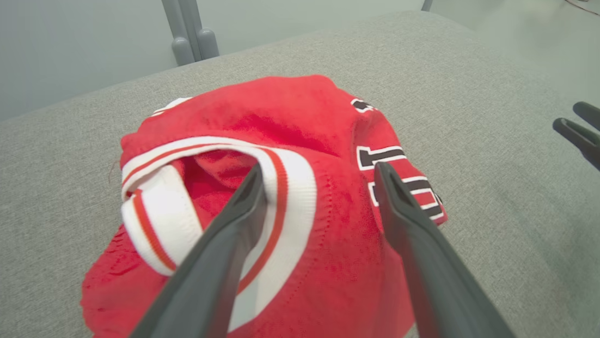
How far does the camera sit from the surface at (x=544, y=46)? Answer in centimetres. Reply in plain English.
I'd estimate 138.4 cm.
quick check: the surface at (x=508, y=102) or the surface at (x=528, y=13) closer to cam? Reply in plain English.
That's the surface at (x=508, y=102).
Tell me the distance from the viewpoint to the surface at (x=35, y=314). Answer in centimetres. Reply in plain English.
Looks like 16.0 cm.
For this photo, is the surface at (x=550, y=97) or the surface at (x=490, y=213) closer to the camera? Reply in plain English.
It's the surface at (x=490, y=213).
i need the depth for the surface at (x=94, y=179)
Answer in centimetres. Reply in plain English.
21.5 cm or so.
